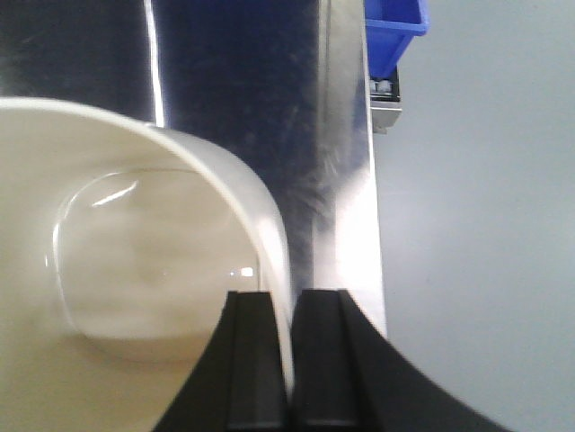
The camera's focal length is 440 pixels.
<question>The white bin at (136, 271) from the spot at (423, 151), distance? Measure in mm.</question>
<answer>Straight line: 1095 mm.</answer>
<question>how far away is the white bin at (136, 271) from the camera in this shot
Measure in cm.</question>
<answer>The white bin at (136, 271) sits about 17.8 cm away.</answer>
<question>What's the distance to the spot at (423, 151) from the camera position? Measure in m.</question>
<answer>I'd estimate 1.176 m.</answer>
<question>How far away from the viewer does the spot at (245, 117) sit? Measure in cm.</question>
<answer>Its depth is about 32.3 cm.</answer>
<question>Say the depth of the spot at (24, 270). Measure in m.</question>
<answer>0.159 m from the camera.</answer>
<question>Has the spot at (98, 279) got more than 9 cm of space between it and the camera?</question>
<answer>yep</answer>
